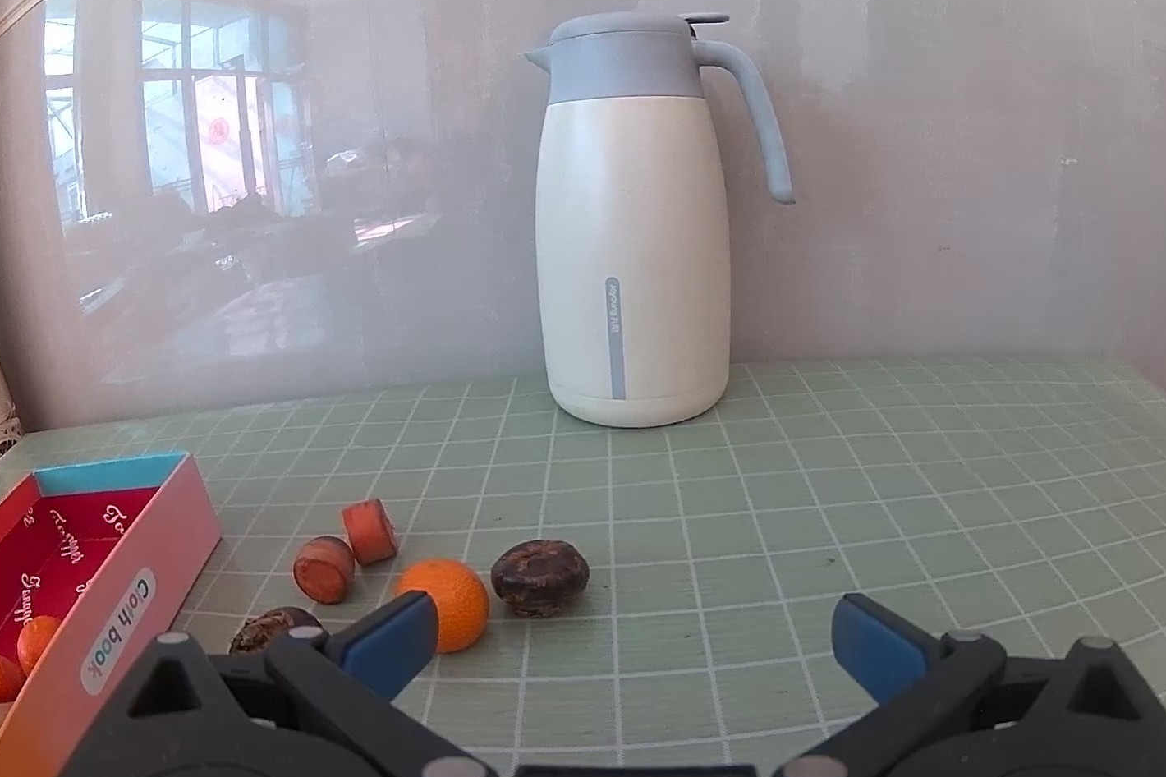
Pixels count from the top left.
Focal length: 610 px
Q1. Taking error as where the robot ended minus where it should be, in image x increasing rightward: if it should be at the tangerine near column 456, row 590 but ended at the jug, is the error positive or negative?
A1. Positive

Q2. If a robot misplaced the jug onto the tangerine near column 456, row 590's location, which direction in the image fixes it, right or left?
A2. Right

